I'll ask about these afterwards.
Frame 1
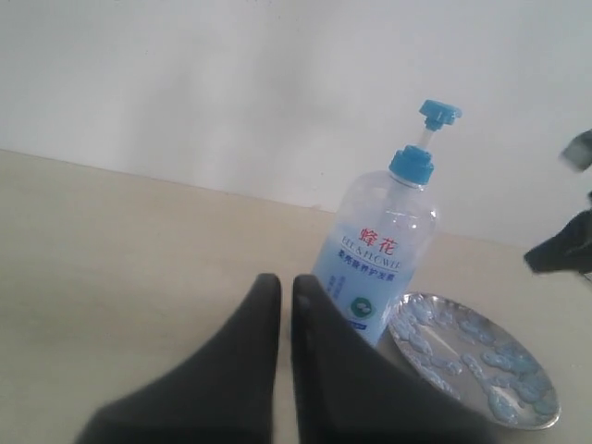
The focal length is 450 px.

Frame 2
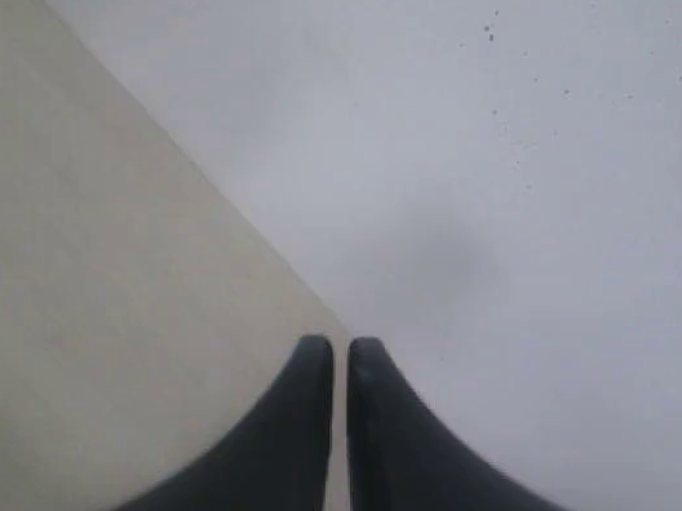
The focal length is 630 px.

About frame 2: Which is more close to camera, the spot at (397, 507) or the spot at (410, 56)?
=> The spot at (397, 507)
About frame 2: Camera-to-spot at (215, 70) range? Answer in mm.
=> 611 millimeters
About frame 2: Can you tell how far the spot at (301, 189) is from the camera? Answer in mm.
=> 656 millimeters
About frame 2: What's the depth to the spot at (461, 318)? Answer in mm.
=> 701 millimeters
